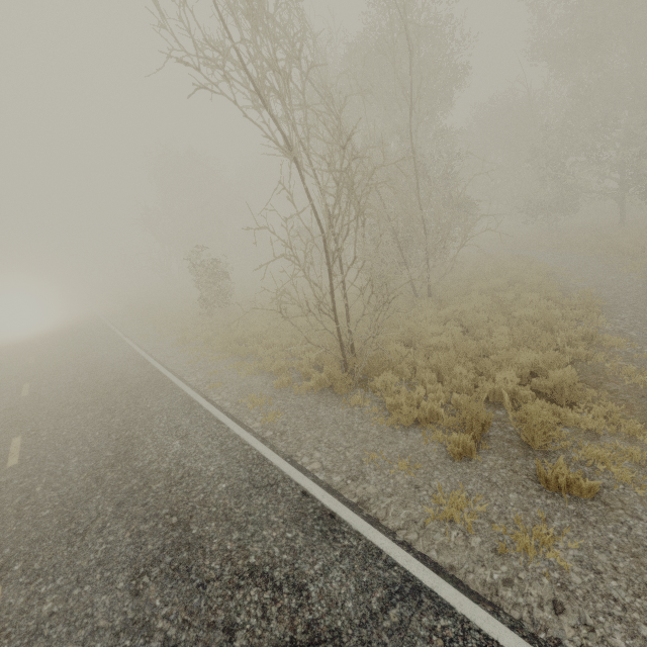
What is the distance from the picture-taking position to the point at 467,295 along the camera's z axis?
44.0 feet

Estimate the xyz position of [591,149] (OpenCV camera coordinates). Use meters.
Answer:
(16.00, -10.39, 19.28)

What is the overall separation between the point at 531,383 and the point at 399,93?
1718 centimetres

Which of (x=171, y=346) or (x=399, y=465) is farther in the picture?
(x=171, y=346)

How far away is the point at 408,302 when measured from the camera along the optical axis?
1380 cm

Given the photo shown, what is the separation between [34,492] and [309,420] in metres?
4.94

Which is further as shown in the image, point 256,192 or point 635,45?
point 256,192

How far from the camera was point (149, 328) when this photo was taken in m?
18.2

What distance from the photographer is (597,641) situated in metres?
2.79

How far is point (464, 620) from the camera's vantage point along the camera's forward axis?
9.77ft

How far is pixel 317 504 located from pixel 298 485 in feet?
1.64

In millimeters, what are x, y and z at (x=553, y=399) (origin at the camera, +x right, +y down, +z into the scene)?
(4529, 1503, 6371)

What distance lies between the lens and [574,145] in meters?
21.1

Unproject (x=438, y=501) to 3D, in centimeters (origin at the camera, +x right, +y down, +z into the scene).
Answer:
(154, 240, 434)

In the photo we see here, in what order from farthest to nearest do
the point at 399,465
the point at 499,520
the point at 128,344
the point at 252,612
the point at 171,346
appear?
the point at 128,344 > the point at 171,346 > the point at 399,465 > the point at 499,520 > the point at 252,612

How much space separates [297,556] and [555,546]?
290cm

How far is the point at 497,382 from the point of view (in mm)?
6348

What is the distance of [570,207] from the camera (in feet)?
75.5

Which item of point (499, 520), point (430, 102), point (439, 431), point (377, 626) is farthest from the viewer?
point (430, 102)

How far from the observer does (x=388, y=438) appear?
19.1 feet

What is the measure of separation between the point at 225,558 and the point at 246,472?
58.4 inches

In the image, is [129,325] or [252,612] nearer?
[252,612]

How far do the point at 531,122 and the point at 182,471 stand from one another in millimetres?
27929
